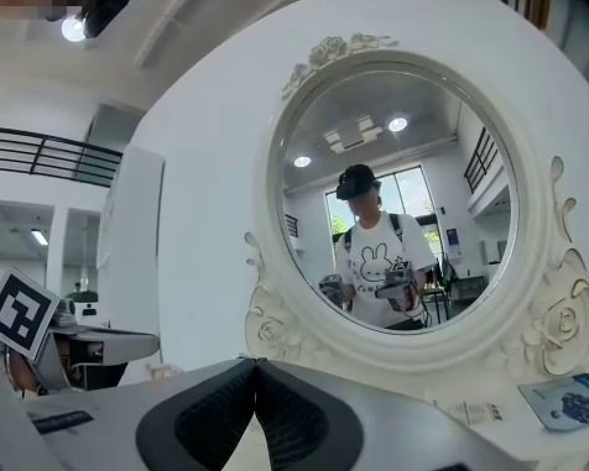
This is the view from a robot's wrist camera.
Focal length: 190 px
point (327, 235) observed depth:
37 cm
point (317, 147) observed depth:
42 cm
point (256, 109) observed depth:
52 cm
point (417, 229) observed depth:
30 cm
point (224, 336) observed depth:
45 cm
point (297, 344) observed depth:
32 cm
point (327, 235) ↔ point (317, 147) distance:
20 cm
